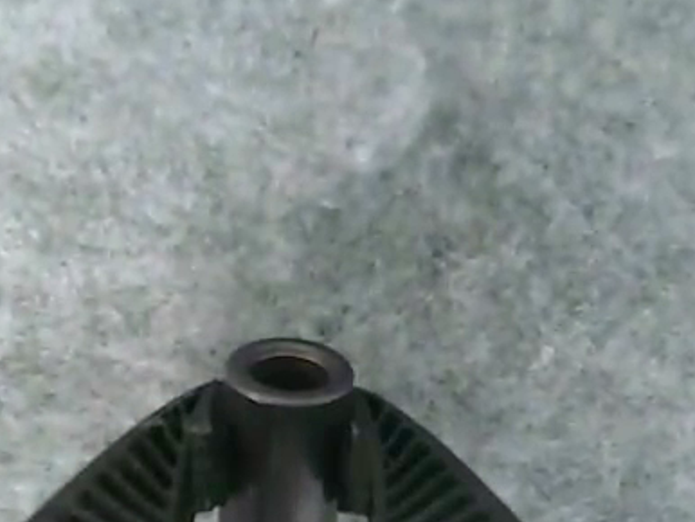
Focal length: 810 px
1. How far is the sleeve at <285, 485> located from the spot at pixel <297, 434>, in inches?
0.3 inches
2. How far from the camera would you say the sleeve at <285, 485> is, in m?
0.113 metres
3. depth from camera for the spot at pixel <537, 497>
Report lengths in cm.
13.5 centimetres
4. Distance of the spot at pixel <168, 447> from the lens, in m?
0.110 metres
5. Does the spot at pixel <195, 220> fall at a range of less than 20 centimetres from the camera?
Yep
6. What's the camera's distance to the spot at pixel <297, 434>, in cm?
11.1 centimetres
